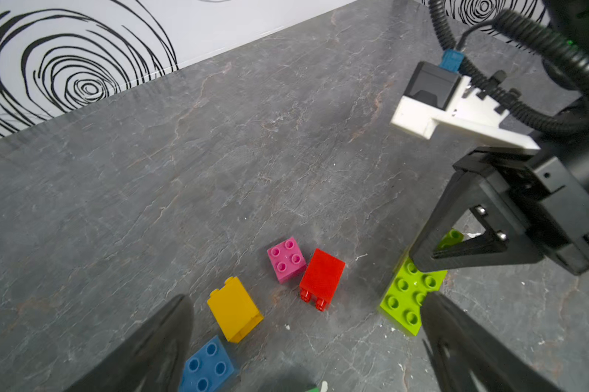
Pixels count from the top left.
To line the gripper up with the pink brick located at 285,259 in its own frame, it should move 2.0 cm to the left and 10.5 cm down.
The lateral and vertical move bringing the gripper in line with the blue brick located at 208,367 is 8.1 cm to the left and 14.3 cm down.
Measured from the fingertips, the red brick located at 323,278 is 14.8 cm away.
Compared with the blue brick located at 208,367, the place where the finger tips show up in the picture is higher.
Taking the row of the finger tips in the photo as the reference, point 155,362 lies below it.
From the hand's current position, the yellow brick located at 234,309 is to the left.
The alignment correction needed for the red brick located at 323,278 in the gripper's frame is 1.7 cm to the right and 10.3 cm down.
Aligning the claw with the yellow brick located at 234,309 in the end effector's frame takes 6.3 cm to the left and 11.5 cm down.
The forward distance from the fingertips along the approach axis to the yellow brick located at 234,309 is 8.4 cm.
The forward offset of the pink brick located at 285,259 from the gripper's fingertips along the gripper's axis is 13.0 cm.
